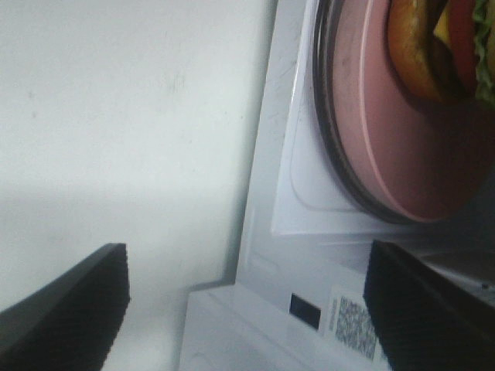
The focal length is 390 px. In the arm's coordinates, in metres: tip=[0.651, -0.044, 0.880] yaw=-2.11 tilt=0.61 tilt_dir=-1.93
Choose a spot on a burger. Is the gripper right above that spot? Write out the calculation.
Burger: pixel (441, 39)
Where the gripper would land: (115, 174)
Gap right in the image ~ 0.164 m
Gap up in the image ~ 0.078 m
Image right, in the arm's axes = (cos(yaw), sin(yaw)) = (cos(-2.11), sin(-2.11)) = (-0.513, -0.858)
Image up, in the arm's axes = (-sin(yaw), cos(yaw)) = (0.858, -0.513)
Move = gap right * image right + gap up * image up = 0.164 * (-0.513, -0.858) + 0.078 * (0.858, -0.513) = (-0.017, -0.181) m
Goal = tip + move = (0.651, -0.044) + (-0.017, -0.181) = (0.634, -0.225) m
Distance to move = sqrt((-0.017)**2 + (-0.181)**2) = 0.182 m
Lined up (within 0.02 m)? 0.182 >= 0.02, so no
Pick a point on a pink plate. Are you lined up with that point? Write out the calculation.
Pink plate: pixel (421, 154)
Where the gripper would land: (115, 174)
Gap right in the image ~ 0.205 m
Gap up in the image ~ 0.000 m
Image right, in the arm's axes = (cos(yaw), sin(yaw)) = (cos(-2.11), sin(-2.11)) = (-0.513, -0.858)
Image up, in the arm's axes = (-sin(yaw), cos(yaw)) = (0.858, -0.513)
Move = gap right * image right + gap up * image up = 0.205 * (-0.513, -0.858) + 0.000 * (0.858, -0.513) = (-0.105, -0.176) m
Goal = tip + move = (0.651, -0.044) + (-0.105, -0.176) = (0.546, -0.220) m
Distance to move = sqrt((-0.105)**2 + (-0.176)**2) = 0.205 m
Lined up (within 0.02 m)? 0.205 >= 0.02, so no
